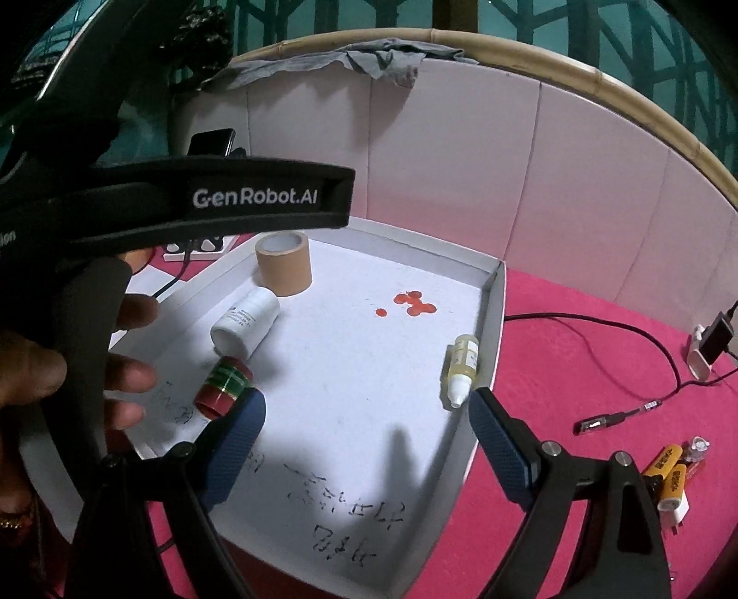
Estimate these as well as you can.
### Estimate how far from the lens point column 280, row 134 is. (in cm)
33.8 centimetres

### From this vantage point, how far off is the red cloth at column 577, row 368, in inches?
8.6 inches

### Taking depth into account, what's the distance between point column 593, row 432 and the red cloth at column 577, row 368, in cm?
7.1 centimetres

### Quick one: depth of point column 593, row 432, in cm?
16.5 centimetres

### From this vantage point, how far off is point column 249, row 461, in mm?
152 millimetres

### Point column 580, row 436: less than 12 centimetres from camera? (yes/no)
no

